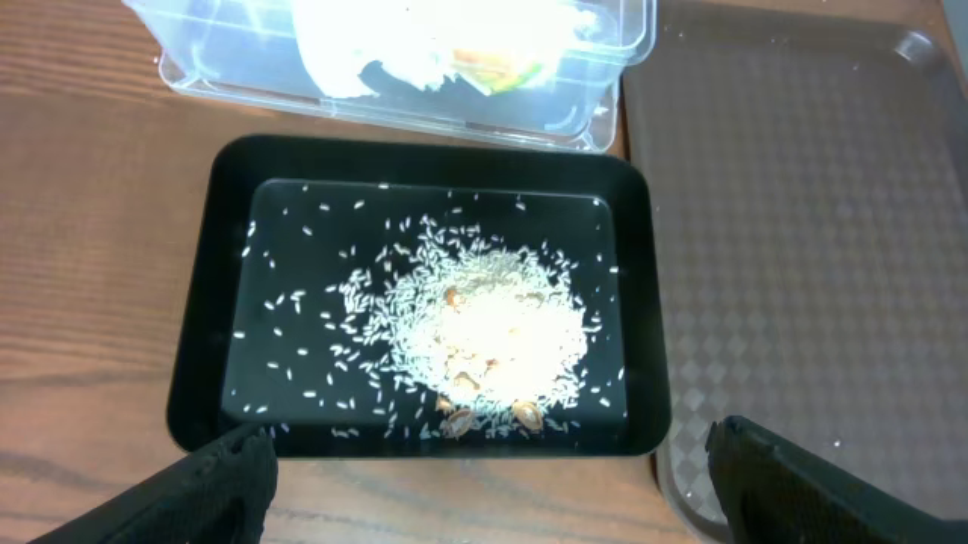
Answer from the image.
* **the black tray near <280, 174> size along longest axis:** 27.6cm
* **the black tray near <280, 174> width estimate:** 19.2cm
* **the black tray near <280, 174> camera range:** 32.6cm
